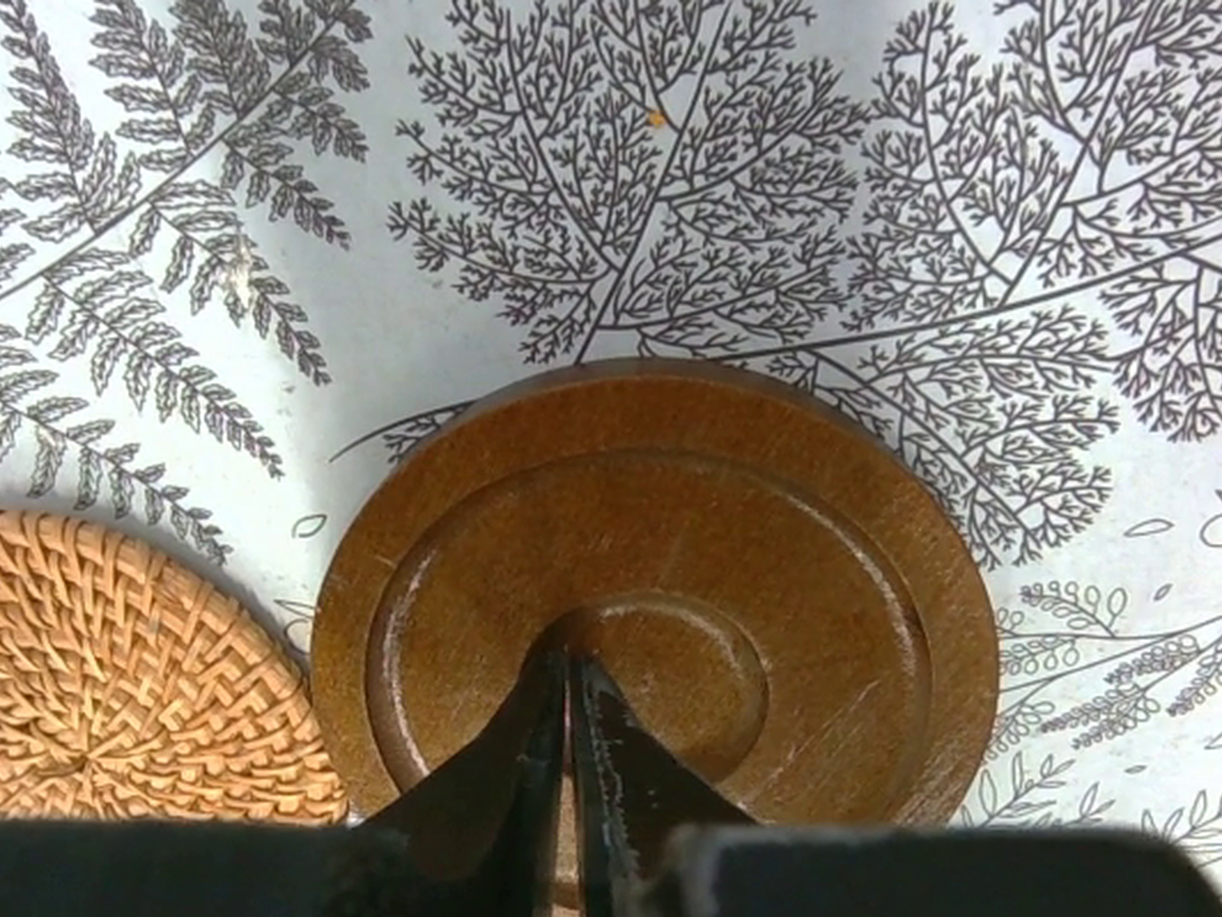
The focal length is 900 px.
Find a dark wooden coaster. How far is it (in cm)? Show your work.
Location: (779, 596)
Opposite edges: (326, 580), (985, 598)
Apparent size = sqrt((985 - 326)^2 + (598 - 580)^2) = 659 px
Actual size: about 9.8 cm
Distance from the camera = focal length * actual size / apparent size = 900 * 9.8 / 659 = 13.4 cm
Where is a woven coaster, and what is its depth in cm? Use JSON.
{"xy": [28, 665], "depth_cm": 15.5}
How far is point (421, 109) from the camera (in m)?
0.119
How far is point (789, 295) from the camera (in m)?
0.126
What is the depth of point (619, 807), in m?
0.083
